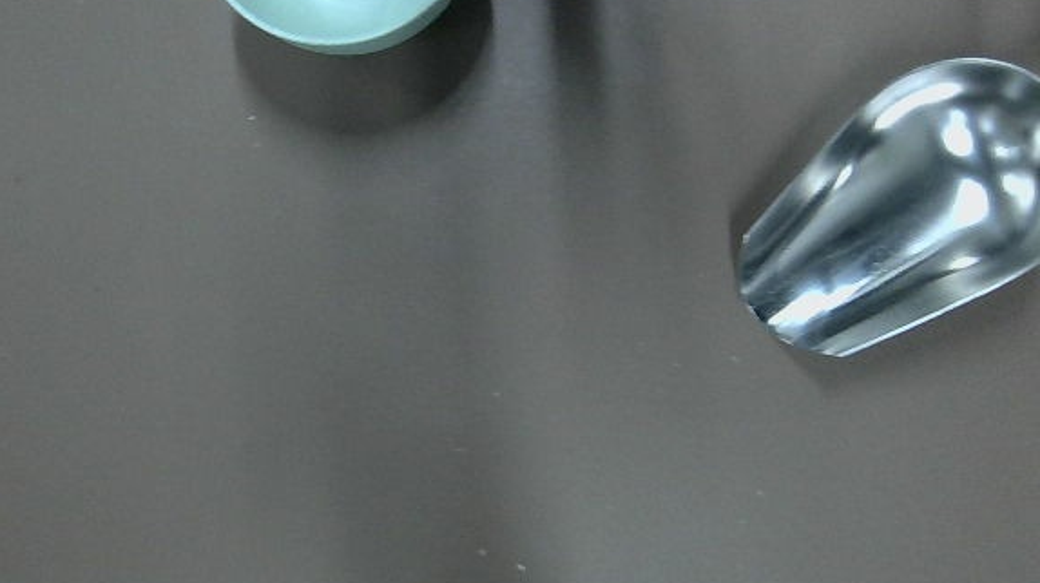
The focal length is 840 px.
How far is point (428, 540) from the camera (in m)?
0.408
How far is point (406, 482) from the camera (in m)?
0.411
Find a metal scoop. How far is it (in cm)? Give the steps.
Position in the image: (908, 219)
Edge pixels: (855, 116), (952, 309)
Apparent span = √((952 - 855)² + (309 - 116)²) = 216 px
Real span ≈ 9.4 cm
Depth = focal length · real span / apparent span = 840 · 9.4 / 216 = 36.6 cm
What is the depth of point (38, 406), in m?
0.435
